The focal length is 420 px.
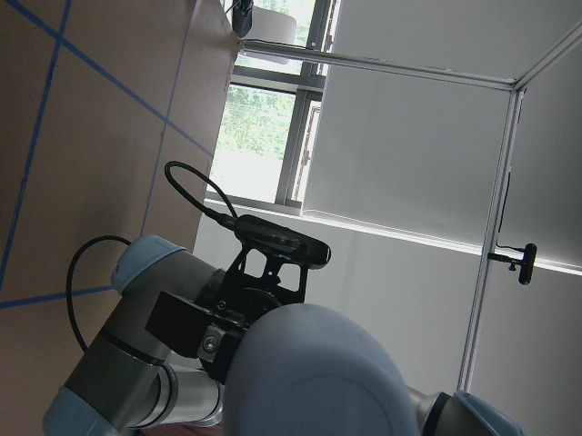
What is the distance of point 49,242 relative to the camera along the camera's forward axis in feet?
2.240

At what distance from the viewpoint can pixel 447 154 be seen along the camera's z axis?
96.91 inches

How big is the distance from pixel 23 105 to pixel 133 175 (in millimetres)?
340

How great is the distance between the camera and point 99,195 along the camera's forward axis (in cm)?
79.8

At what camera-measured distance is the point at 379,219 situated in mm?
2505

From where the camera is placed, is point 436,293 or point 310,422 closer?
point 310,422

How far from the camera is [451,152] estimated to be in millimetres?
2460

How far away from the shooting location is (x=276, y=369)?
20.2cm

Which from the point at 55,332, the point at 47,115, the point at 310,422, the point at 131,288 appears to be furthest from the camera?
the point at 55,332

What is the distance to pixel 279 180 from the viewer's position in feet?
9.180

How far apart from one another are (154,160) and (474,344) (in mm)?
1069

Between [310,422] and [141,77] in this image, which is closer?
[310,422]

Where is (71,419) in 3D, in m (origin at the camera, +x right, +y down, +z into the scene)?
(-0.213, 0.193, 0.407)

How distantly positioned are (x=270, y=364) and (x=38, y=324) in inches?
25.45

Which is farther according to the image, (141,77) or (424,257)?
(424,257)

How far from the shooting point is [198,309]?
0.923 feet

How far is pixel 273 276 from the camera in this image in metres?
0.385

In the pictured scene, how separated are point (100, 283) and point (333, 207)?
1.819 m

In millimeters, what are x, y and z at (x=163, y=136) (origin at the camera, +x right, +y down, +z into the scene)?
(-305, -199, 1008)

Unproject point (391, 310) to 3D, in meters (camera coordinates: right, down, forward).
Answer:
(0.579, 0.522, 2.433)

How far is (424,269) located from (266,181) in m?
1.151

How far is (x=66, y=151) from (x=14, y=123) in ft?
0.386

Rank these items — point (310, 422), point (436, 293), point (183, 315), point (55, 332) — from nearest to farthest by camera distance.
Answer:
point (310, 422), point (183, 315), point (55, 332), point (436, 293)
